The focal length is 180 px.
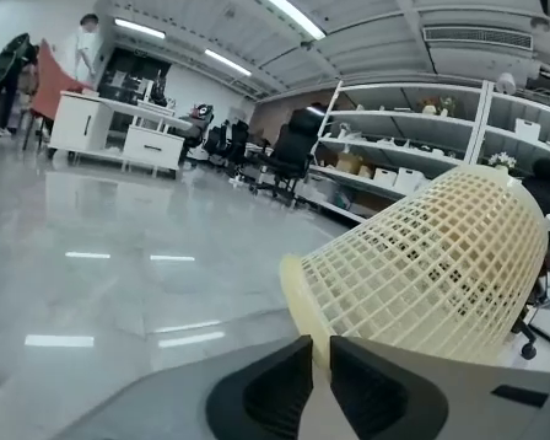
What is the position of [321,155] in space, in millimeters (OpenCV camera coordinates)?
(720, -1077, 2949)

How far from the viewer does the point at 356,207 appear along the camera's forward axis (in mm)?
2627

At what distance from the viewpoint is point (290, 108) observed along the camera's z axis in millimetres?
4542

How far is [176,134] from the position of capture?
10.845 ft

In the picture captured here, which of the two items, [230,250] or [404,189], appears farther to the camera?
[404,189]

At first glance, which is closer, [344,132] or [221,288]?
[221,288]

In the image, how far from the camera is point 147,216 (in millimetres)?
599

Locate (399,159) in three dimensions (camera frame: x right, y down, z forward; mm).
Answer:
(1399, -760, 1819)

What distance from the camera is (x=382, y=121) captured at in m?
1.96

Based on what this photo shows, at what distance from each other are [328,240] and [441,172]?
1.59 m

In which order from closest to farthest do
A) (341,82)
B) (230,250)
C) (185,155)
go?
(230,250) → (341,82) → (185,155)

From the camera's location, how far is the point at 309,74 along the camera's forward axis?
154.38 inches

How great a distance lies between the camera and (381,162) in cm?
229.1

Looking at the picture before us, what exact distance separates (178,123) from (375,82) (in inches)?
128.83

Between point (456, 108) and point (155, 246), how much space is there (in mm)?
2841

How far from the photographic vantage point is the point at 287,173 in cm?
212.7

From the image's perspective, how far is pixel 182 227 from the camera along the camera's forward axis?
0.61 m

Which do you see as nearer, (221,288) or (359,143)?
(221,288)

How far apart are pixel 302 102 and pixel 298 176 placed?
10.179ft

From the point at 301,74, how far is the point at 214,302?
534.3 cm

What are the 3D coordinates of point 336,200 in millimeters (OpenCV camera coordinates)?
(774, -256, 2268)

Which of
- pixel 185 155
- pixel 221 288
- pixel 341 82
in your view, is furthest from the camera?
pixel 185 155

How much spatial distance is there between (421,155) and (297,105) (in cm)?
376.7
